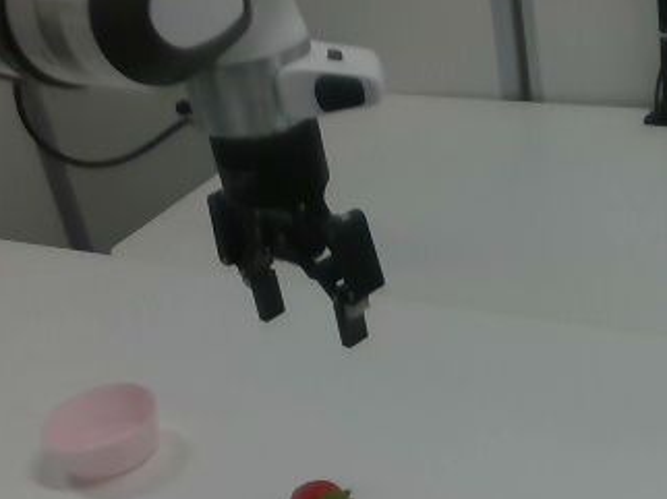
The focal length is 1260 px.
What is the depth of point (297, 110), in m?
0.83
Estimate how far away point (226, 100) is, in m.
0.82
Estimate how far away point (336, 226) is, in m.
0.86
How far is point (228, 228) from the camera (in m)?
0.94
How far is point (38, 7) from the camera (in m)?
0.73
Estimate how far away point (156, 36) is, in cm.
71.9
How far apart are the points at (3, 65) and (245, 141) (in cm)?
16.3
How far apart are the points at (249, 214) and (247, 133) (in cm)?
8.5
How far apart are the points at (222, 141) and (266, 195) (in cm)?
4.9
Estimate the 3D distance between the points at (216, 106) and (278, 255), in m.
0.13
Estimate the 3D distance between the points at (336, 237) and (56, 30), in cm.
22.3
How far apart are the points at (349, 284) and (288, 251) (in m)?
0.05
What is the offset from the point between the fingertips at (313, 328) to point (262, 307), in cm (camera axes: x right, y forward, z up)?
-4.2, 1.3, 1.6
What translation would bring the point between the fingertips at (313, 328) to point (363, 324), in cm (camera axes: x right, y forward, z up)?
4.2, -3.9, 0.2
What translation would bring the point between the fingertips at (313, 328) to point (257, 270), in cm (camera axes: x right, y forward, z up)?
-4.3, 0.3, 4.4
